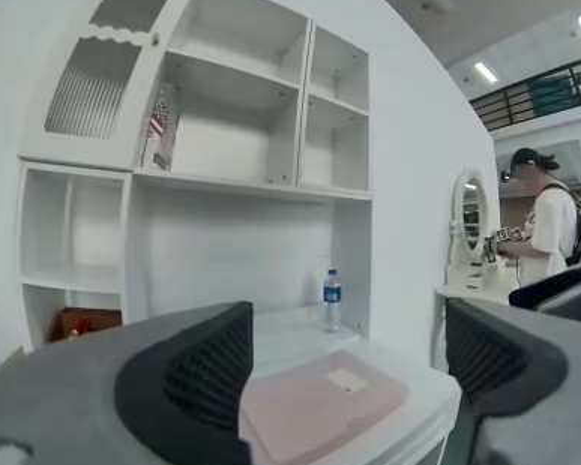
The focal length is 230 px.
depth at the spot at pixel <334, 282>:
0.811 m
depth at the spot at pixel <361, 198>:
0.722 m
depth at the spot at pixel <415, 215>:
1.147 m
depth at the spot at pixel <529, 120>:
2.058 m
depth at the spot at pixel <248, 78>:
0.579 m
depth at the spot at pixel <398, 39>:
1.093 m
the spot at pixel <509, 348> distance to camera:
0.041 m
